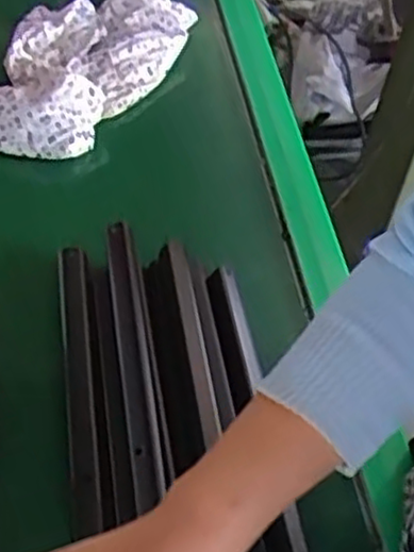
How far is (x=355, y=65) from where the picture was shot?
1.803 meters

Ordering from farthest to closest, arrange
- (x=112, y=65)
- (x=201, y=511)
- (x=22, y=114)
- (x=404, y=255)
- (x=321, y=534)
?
(x=112, y=65) → (x=22, y=114) → (x=321, y=534) → (x=404, y=255) → (x=201, y=511)

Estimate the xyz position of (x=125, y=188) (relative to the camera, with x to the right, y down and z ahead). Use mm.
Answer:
(-85, -89, 801)

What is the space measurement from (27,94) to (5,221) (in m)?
0.122

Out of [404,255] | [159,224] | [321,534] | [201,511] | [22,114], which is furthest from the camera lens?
[159,224]

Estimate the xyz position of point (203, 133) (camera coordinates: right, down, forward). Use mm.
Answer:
(-3, -158, 864)

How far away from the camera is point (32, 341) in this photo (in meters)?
0.598

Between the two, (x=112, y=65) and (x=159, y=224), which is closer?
(x=112, y=65)

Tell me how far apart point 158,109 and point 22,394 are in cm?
34.6

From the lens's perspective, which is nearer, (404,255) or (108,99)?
(404,255)

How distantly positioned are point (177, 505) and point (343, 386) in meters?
0.103

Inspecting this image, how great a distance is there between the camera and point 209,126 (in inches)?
34.08

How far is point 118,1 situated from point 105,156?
17.3 centimetres

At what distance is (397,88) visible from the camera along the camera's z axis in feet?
4.116

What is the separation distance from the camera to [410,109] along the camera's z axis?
1226mm

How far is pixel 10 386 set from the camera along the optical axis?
58.8 centimetres

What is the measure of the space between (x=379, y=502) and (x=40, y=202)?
438 millimetres

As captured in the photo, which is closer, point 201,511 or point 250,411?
point 201,511

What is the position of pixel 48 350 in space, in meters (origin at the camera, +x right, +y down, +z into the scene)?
(-0.128, 0.061, 0.605)

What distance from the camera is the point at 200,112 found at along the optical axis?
849mm

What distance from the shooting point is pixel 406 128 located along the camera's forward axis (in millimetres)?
1241

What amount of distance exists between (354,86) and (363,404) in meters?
1.529

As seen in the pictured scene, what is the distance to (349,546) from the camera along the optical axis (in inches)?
19.05
